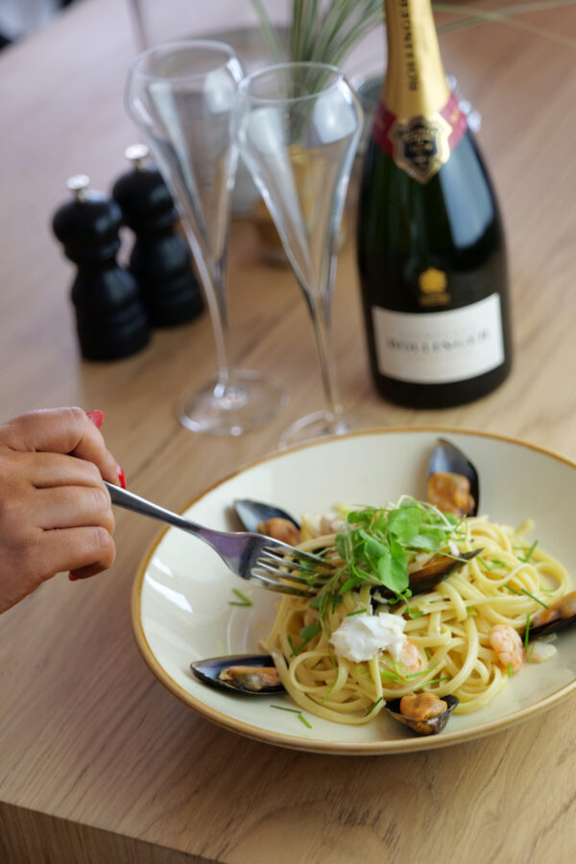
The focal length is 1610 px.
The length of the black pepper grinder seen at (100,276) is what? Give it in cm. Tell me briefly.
11.9 centimeters.
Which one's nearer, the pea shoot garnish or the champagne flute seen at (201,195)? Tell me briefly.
The pea shoot garnish, by the look of it.
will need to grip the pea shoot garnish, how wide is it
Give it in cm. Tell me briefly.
Looks like 5.5 centimeters.
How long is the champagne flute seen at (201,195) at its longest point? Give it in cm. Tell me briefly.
Around 22.4 centimeters, longest side.
